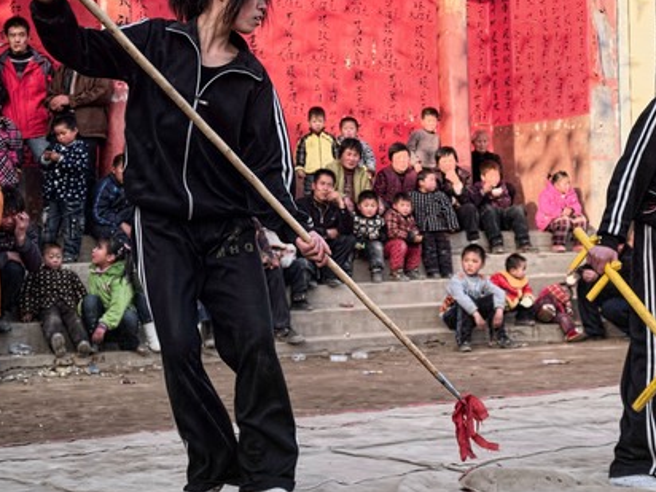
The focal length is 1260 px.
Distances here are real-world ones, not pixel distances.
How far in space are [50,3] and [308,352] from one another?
7396 mm

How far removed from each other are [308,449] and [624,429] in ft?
4.95

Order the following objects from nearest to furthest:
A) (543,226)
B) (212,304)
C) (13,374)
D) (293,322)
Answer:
1. (212,304)
2. (13,374)
3. (293,322)
4. (543,226)

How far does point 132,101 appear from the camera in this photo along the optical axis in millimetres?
4183

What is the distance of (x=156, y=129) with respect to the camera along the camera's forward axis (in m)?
4.10

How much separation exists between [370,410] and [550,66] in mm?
8613

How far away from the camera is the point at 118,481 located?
15.4 ft

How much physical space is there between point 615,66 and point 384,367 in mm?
5932

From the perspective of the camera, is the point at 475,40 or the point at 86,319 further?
the point at 475,40

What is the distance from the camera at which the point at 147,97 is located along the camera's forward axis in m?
4.14

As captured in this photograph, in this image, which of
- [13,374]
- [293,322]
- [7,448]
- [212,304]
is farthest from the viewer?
[293,322]

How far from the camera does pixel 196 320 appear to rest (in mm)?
4123

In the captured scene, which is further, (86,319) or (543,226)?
(543,226)

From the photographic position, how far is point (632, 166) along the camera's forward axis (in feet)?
15.0

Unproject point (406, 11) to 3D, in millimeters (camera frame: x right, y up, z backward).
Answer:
(962, 2859, -15262)

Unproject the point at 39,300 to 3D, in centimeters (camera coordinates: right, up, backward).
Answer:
(-227, -42, -997)

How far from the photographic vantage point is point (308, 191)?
12180 millimetres

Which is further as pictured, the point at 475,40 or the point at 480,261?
the point at 475,40

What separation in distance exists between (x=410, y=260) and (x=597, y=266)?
26.1ft

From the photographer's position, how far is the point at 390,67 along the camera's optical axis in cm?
1514

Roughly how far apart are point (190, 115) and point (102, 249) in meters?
6.31

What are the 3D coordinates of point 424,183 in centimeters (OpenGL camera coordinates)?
(97, 62, -1260)

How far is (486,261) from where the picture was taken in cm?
1295
